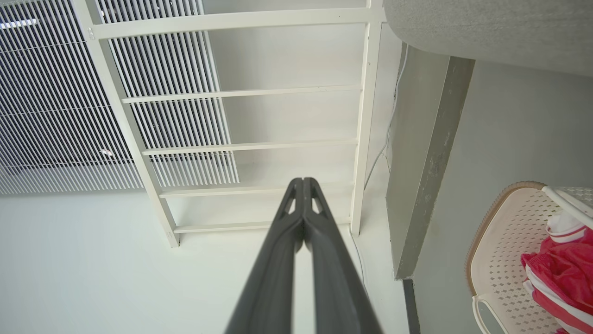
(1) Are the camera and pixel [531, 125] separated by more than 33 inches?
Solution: no
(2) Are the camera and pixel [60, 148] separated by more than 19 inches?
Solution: yes
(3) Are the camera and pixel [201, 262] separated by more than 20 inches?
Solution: yes
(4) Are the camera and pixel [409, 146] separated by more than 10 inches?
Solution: yes
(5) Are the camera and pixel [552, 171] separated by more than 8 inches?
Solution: yes
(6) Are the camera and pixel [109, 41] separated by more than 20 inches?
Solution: yes
